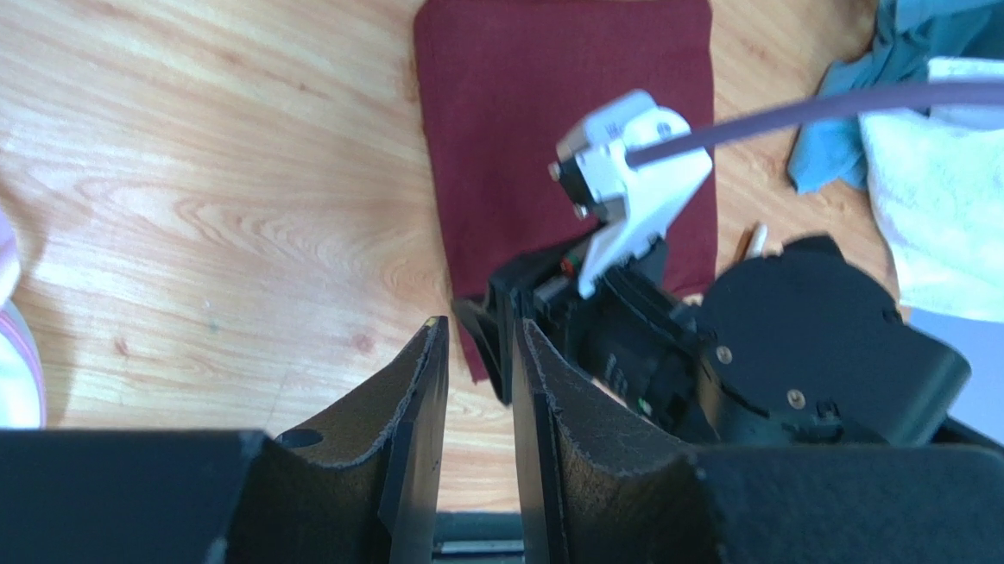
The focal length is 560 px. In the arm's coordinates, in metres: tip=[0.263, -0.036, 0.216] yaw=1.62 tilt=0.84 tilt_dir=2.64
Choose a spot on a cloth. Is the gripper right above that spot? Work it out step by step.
Cloth: pixel (527, 58)
Going straight down, the gripper lands at: (302, 232)
Gap right in the picture ≈ 0.155 m
Gap up in the picture ≈ 0.110 m
Picture right, in the arm's axes = (cos(yaw), sin(yaw)) = (cos(1.62), sin(1.62)) = (-0.049, 0.999)
Picture up, in the arm's axes = (-sin(yaw), cos(yaw)) = (-0.999, -0.049)
Move = gap right × picture right + gap up × picture up = 0.155 × (-0.049, 0.999) + 0.110 × (-0.999, -0.049) = (-0.117, 0.149) m
Goal = tip + move = (0.263, -0.036) + (-0.117, 0.149) = (0.146, 0.113) m
Length of the move = √((-0.117)² + 0.149²) = 0.189 m
Lined up (within 0.02 m)? 0.189 ≥ 0.02, so no
